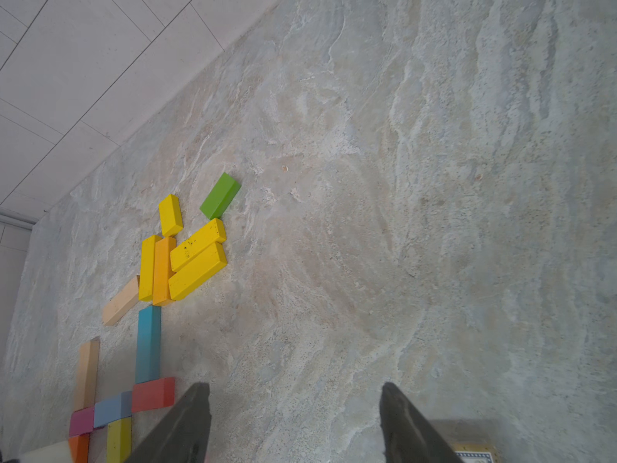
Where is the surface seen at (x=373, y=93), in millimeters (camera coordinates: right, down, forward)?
(71, -141, 302)

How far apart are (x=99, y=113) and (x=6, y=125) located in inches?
6.22

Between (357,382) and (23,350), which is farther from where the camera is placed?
(23,350)

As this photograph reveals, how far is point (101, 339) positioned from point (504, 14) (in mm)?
630

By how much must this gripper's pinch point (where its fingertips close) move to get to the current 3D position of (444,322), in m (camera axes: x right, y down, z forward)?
(0.111, 0.011, 0.115)

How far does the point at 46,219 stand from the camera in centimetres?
63.3

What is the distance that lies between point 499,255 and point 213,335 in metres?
0.29

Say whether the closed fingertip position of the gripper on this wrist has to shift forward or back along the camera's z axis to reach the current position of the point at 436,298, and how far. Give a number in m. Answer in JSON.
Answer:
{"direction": "forward", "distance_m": 0.122}

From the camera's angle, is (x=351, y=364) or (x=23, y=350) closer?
(x=351, y=364)

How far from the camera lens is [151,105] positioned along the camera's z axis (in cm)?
52.5

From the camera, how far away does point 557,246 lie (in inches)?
7.66

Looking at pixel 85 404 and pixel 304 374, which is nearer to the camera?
pixel 304 374

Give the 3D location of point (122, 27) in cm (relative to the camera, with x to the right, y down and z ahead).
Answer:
(-30.4, -30.8, 41.9)

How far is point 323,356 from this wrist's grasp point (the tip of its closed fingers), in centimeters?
15.5

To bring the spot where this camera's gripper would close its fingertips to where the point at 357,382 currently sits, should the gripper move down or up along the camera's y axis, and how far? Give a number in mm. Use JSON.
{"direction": "down", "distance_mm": 65}

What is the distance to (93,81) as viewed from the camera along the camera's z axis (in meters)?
0.46

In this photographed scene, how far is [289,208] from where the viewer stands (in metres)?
0.30

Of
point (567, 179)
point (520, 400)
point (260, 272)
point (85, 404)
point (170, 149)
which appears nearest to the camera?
point (520, 400)

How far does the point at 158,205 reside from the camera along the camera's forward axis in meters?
0.43

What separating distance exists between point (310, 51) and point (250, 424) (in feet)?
1.42

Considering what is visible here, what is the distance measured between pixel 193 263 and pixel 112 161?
40.9 centimetres

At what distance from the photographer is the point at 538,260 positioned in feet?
0.64

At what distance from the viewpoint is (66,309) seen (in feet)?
1.51

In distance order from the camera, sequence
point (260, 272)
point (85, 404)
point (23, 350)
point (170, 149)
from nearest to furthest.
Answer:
point (260, 272) → point (85, 404) → point (170, 149) → point (23, 350)

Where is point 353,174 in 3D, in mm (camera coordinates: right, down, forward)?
(47, -55, 282)

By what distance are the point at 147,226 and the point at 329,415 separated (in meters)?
0.39

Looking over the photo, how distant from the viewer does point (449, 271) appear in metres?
0.22
